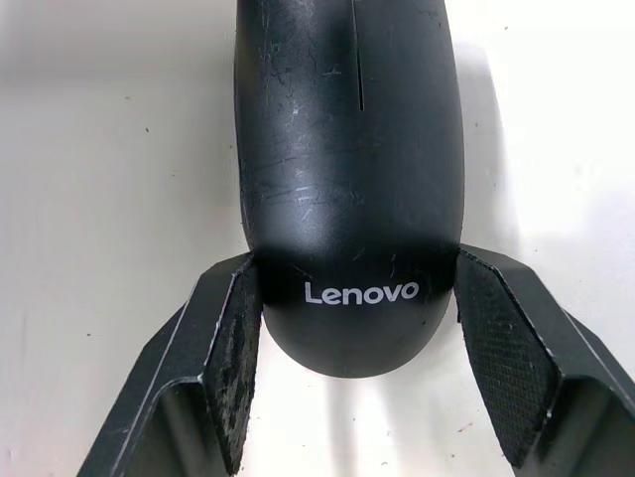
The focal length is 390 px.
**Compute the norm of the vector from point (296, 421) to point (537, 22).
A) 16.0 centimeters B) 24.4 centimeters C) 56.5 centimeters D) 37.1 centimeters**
A

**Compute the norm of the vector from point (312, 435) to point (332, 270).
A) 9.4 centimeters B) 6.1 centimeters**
B

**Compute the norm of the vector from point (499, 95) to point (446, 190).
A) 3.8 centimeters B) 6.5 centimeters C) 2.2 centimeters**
B

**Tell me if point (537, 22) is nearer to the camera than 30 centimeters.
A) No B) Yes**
B

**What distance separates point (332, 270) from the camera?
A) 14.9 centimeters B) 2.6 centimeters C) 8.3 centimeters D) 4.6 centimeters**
C

